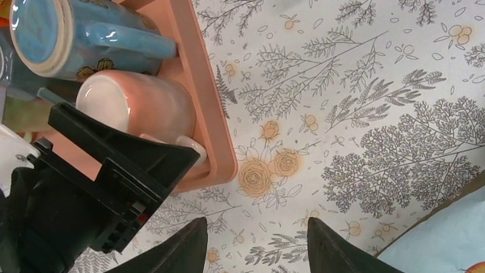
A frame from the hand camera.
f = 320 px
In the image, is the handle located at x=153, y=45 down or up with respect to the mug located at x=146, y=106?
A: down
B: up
B: up
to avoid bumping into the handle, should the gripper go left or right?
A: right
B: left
A: right
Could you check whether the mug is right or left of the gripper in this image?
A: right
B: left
B: left
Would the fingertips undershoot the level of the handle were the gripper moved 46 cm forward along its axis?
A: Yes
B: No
B: No
